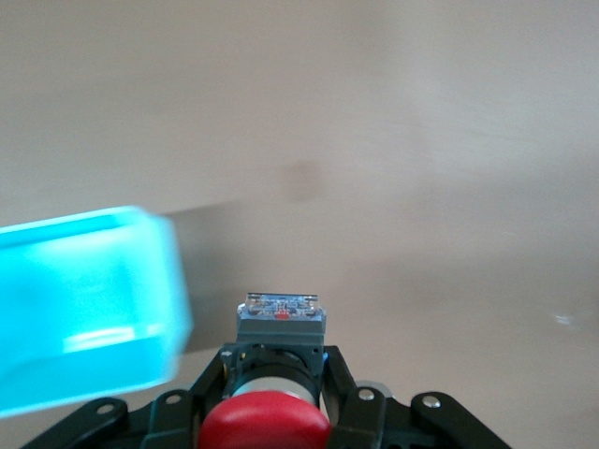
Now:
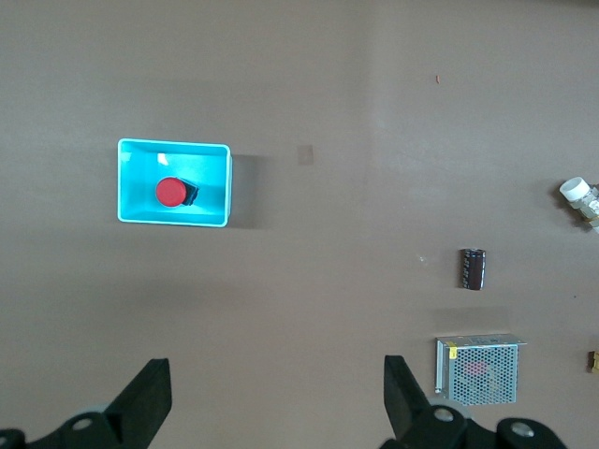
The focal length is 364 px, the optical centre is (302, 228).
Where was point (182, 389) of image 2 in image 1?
out of view
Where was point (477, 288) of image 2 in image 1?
out of view
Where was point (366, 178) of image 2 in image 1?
[426, 197]
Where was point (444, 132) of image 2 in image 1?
[553, 75]
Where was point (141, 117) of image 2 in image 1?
out of view
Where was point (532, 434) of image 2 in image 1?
on the gripper
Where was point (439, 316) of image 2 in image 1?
out of view
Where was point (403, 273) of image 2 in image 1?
[536, 357]
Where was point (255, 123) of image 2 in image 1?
[188, 143]
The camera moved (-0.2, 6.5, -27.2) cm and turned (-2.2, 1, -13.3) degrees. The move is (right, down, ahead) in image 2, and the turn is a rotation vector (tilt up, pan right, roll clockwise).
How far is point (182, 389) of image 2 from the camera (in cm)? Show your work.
Same point in image 1: out of view, so can't triangulate
Estimated depth ≈ 57.9 cm
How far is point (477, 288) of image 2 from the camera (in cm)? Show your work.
Same point in image 1: out of view, so can't triangulate
Estimated depth ≈ 55.6 cm
